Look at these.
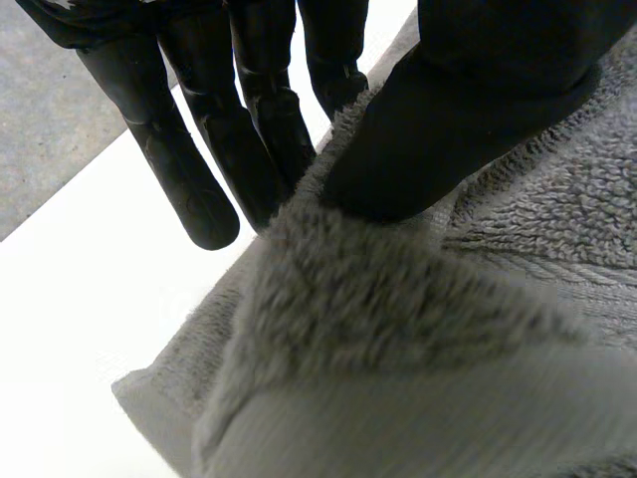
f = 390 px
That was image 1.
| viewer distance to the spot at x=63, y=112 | 47.2 cm |
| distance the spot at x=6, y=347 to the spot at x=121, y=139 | 29.9 cm |
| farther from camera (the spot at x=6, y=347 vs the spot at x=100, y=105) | The spot at x=100, y=105 |
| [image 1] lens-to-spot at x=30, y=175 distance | 46.1 cm |
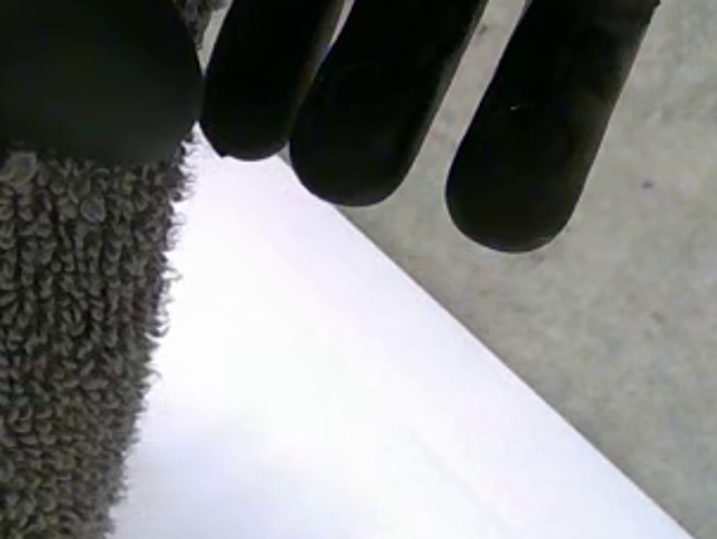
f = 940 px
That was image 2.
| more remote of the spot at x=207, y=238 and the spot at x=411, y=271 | The spot at x=411, y=271 |
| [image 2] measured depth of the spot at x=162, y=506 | 33.2 cm |
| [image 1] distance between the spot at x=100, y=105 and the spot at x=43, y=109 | 6.3 cm |
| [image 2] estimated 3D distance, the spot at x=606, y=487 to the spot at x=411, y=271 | 17.7 cm |
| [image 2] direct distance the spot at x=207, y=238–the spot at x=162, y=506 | 20.0 cm |
